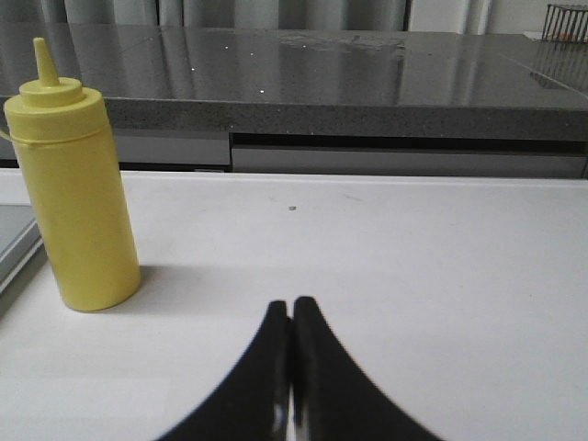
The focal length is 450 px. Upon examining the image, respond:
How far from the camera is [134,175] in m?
0.58

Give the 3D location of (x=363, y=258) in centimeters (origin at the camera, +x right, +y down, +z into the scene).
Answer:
(6.8, 4.6, 42.6)

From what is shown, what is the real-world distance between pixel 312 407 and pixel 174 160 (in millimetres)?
559

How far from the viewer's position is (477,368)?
0.31m

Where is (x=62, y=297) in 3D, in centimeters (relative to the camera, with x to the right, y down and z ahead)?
(-17.8, 6.8, 35.7)

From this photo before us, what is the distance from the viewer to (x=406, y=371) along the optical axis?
309mm

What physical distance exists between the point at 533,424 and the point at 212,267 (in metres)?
0.27

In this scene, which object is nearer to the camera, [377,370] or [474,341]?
[377,370]

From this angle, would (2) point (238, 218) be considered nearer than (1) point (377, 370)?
No

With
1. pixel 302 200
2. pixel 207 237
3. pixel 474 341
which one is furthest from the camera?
pixel 302 200

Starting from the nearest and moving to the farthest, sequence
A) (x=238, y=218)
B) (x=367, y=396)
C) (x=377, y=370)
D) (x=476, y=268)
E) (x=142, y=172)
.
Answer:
(x=367, y=396), (x=377, y=370), (x=476, y=268), (x=238, y=218), (x=142, y=172)

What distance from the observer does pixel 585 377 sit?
0.31 m

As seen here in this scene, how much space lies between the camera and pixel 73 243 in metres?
0.33

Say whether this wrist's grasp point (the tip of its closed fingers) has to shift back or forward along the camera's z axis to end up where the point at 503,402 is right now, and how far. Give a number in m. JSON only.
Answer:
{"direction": "forward", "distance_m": 0.171}

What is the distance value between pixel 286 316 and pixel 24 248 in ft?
1.20

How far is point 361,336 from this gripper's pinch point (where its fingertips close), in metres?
0.23

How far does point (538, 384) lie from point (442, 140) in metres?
0.35

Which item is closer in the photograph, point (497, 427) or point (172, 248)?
point (497, 427)

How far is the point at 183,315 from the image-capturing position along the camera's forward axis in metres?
0.35

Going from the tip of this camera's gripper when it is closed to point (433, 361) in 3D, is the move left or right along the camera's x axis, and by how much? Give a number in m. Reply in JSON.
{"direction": "right", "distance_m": 0.096}

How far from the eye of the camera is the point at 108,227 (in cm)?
33.4

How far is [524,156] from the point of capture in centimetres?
58.1

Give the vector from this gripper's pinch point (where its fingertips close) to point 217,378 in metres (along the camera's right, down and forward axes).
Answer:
(-0.052, 0.080, 0.185)

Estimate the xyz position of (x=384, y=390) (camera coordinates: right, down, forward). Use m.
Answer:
(0.060, 0.117, 0.294)

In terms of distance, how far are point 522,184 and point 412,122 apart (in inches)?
6.42

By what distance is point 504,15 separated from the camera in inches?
41.29

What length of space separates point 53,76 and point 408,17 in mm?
949
